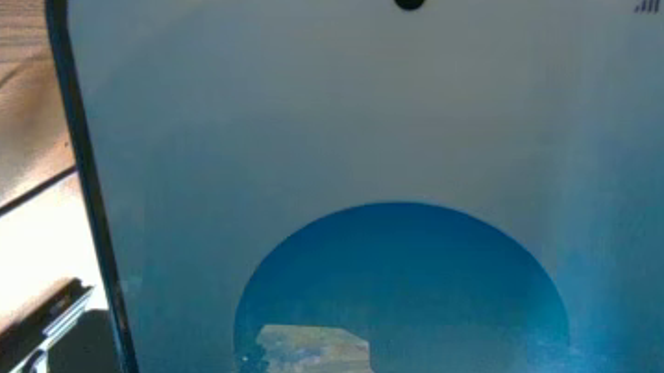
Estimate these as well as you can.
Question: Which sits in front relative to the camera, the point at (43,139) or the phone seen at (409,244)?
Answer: the phone seen at (409,244)

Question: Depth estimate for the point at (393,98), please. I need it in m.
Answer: approximately 0.07m

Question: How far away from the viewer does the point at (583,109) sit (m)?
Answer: approximately 0.07m

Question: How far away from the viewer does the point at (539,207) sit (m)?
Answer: approximately 0.07m

